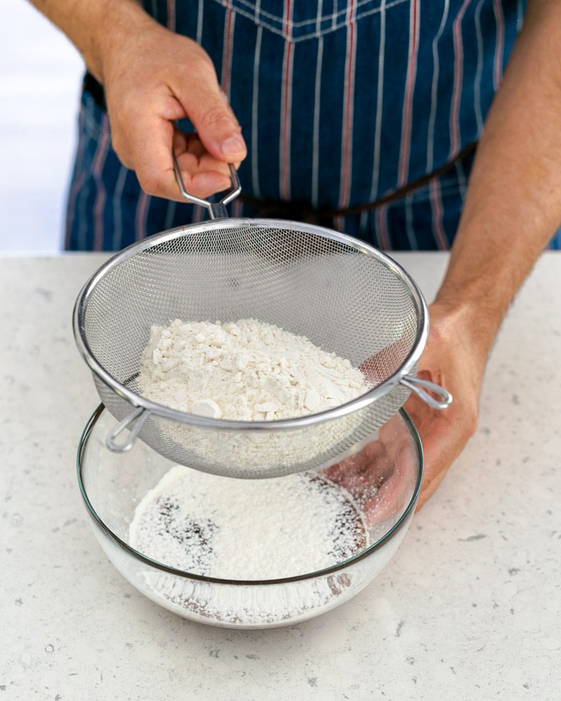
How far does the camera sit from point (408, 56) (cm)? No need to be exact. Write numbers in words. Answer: one hundred three centimetres
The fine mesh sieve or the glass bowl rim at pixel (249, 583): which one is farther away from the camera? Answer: the fine mesh sieve
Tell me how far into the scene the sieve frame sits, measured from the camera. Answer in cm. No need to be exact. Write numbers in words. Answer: seventy-two centimetres
